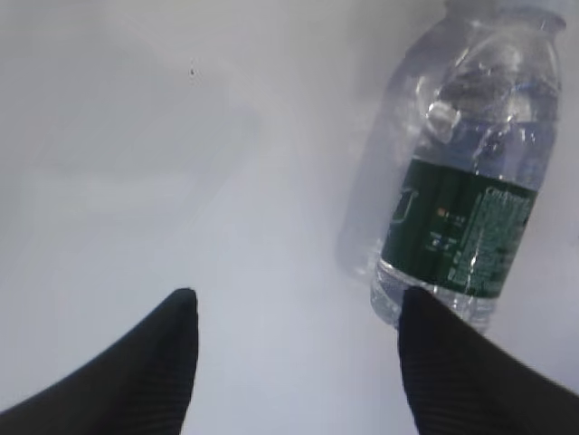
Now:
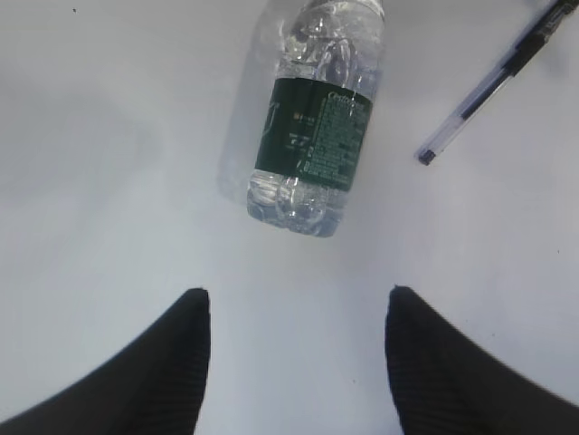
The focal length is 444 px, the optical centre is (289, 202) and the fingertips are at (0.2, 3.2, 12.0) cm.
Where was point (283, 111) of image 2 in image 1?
[423, 202]
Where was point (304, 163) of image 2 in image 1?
[448, 270]
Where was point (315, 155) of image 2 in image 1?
[463, 262]
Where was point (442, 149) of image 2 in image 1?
out of view
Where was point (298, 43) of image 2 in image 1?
[443, 121]
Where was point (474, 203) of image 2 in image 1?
out of view
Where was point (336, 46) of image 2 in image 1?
[494, 131]
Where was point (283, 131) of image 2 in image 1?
[422, 228]
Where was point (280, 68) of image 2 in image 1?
[419, 145]
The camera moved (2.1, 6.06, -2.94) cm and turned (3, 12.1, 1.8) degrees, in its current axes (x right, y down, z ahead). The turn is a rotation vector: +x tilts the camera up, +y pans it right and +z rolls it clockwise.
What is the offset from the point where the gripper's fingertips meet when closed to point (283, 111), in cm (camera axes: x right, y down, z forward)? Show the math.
Same point in image 1: (423, 202)
Lens distortion: small
Corrected for the turn = (423, 202) rotated by (-3, -12.1, -1.8) degrees = (326, 222)
Disparity in y = 222 - 111 = 111 px
Pixels from centre = 222 - 202 = 20 px
Depth = (focal length × move down - pixels from centre × move ahead) / disparity = (444 × 6.06 - 20 × (-2.94)) / 111 = (2690.64 - (-58.8)) / 111 = 2749.44 / 111 = 24.8 cm
Right of the camera = (x - centre x) × depth / focal length = (283 - 289) × 24.8 / 444 = -0.3 cm
Down from the camera = (y - centre y) × depth / focal length = (111 - 202) × 24.8 / 444 = -5.1 cm
Offset = (right, down, depth) - fingertips = (-0.3, -5.1, 24.8) - (0.2, 3.2, 12.0) = (-0.5, -8.3, 12.8) cm
Between the fingers? no
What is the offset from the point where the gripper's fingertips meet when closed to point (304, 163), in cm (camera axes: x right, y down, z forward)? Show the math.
Same point in image 1: (448, 270)
Lens distortion: small
Corrected for the turn = (448, 270) rotated by (-3, -12.1, -1.8) degrees = (351, 287)
Disparity in y = 287 - 163 = 124 px
Pixels from centre = 287 - 202 = 85 px
Depth = (focal length × move down - pixels from centre × move ahead) / disparity = (444 × 6.06 - 85 × (-2.94)) / 124 = (2690.64 - (-249.9)) / 124 = 2940.54 / 124 = 23.7 cm
Right of the camera = (x - centre x) × depth / focal length = (304 - 289) × 23.7 / 444 = 0.8 cm
Down from the camera = (y - centre y) × depth / focal length = (163 - 202) × 23.7 / 444 = -2.1 cm
Offset = (right, down, depth) - fingertips = (0.8, -2.1, 23.7) - (0.2, 3.2, 12.0) = (0.6, -5.3, 11.7) cm
Between the fingers? no
